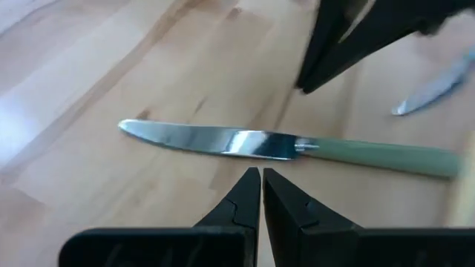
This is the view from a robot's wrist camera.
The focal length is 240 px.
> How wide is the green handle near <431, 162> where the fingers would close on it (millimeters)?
15
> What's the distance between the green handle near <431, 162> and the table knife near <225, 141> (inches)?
5.3
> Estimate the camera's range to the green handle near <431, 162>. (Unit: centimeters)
15.5
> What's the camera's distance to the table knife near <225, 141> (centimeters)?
15.6
